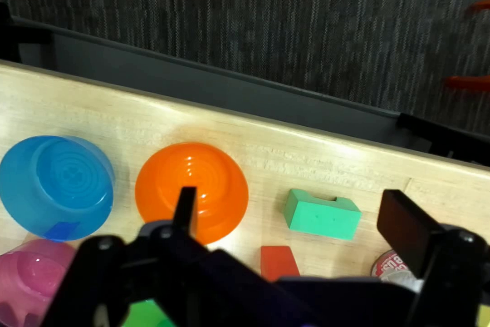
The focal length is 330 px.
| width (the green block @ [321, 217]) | 4.0 cm. |
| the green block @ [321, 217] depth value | 36.9 cm. |
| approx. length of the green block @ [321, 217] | 8.3 cm. |
